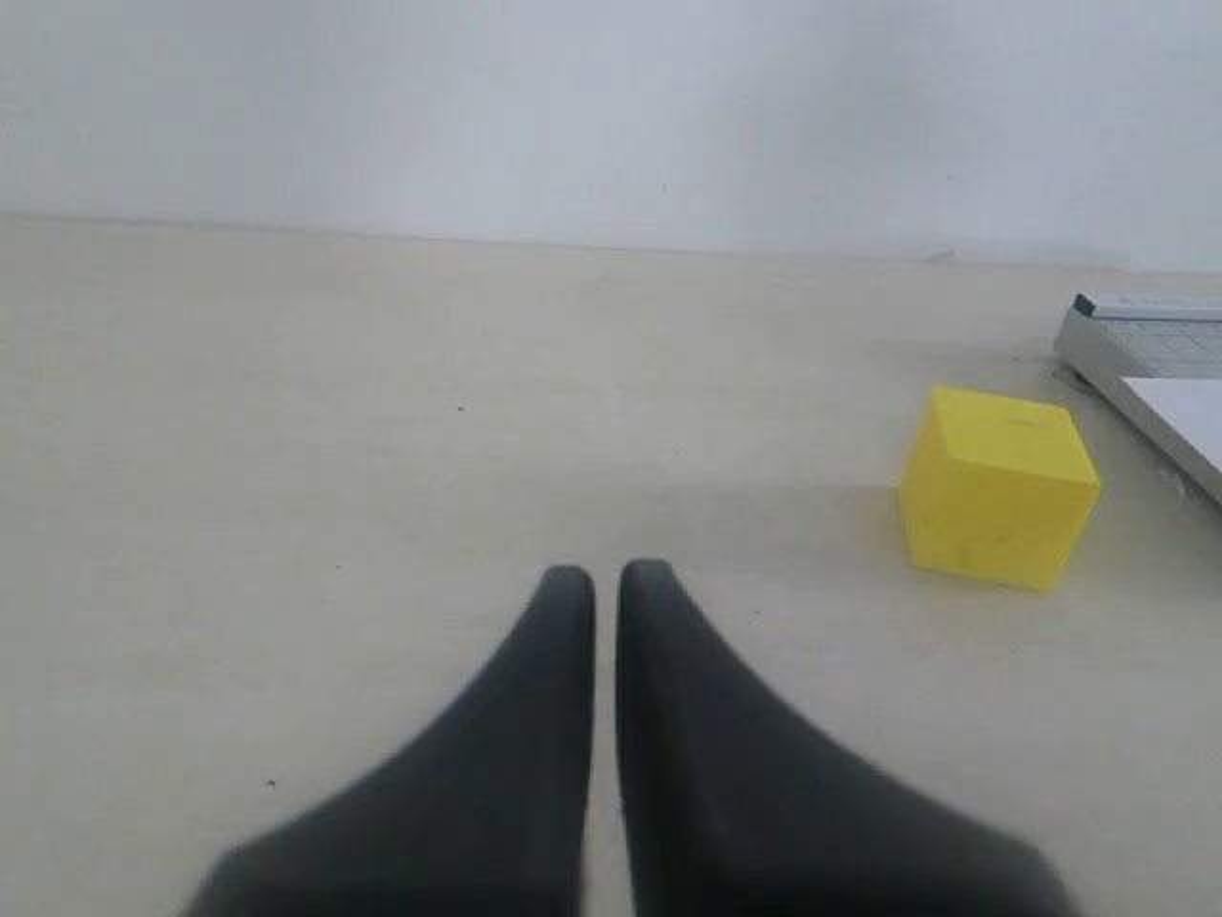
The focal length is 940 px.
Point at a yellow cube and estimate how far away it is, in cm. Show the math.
Position in the image: (995, 486)
Endpoints: (903, 470), (1092, 507)
Apparent size = √((1092 - 903)² + (507 - 470)²) = 193 px
True size ≈ 8.5 cm
Distance = focal length · true size / apparent size = 940 · 8.5 / 193 = 41.4 cm
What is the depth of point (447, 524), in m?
0.407
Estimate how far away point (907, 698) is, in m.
0.356
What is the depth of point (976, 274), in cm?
73.2
